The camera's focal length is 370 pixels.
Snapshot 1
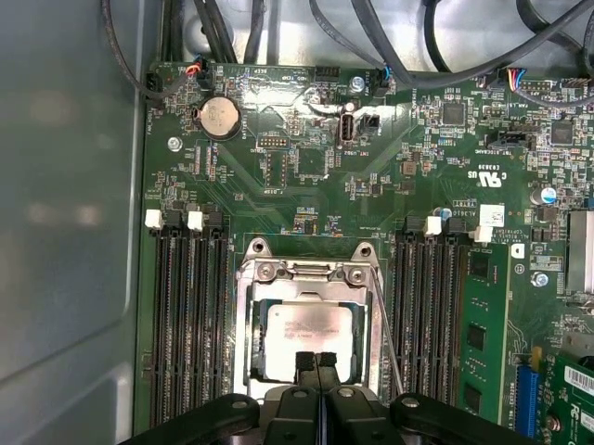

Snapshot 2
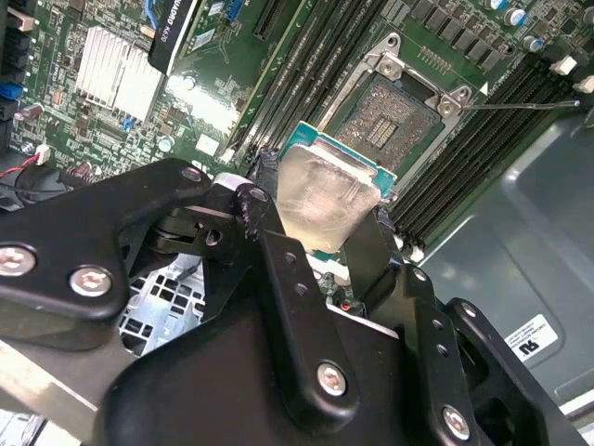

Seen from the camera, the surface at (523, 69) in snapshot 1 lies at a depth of 174 mm.
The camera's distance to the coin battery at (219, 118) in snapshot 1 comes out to 187 mm.
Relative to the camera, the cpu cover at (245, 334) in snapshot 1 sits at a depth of 191 mm.
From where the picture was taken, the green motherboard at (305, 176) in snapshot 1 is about 193 mm away.
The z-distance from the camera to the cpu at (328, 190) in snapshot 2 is 144 mm.
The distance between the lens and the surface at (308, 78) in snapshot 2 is 223 mm.
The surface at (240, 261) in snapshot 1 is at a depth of 192 mm.
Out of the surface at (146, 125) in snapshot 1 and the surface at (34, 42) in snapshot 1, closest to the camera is the surface at (34, 42) in snapshot 1.
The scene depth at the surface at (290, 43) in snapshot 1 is 208 mm.
